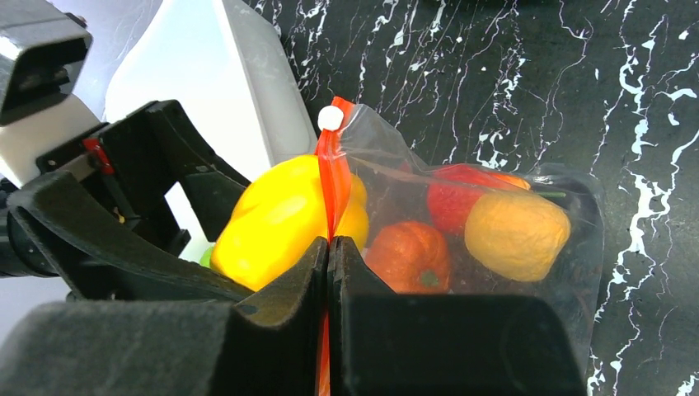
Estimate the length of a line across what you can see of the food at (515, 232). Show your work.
True size ≈ 6.1 cm
Edges: (471, 210), (557, 254)
Apparent size = √((557 - 471)² + (254 - 210)²) = 97 px
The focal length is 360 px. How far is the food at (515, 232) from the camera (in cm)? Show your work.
Distance from the camera = focal length × true size / apparent size = 360 × 6.1 / 97 = 22.6 cm
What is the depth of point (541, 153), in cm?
33.0
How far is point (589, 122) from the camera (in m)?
0.310
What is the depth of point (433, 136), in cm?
39.7
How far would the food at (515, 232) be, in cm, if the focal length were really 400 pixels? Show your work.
Distance from the camera = focal length × true size / apparent size = 400 × 6.1 / 97 = 25.2 cm
